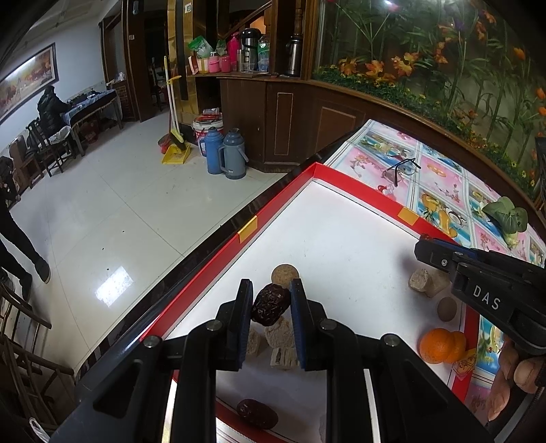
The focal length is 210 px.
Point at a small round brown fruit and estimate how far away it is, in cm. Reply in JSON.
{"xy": [283, 274], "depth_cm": 15.5}
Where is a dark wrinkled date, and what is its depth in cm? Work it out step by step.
Location: (272, 302)
Opposite edges: (256, 297), (284, 311)
Apparent span = √((284 − 256)² + (311 − 297)²) = 31 px
True span ≈ 1.8 cm
Depth = focal length × true span / apparent span = 210 × 1.8 / 31 = 12.2 cm
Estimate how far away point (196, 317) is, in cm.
14.7
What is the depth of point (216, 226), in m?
1.23
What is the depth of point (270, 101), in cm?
114.5
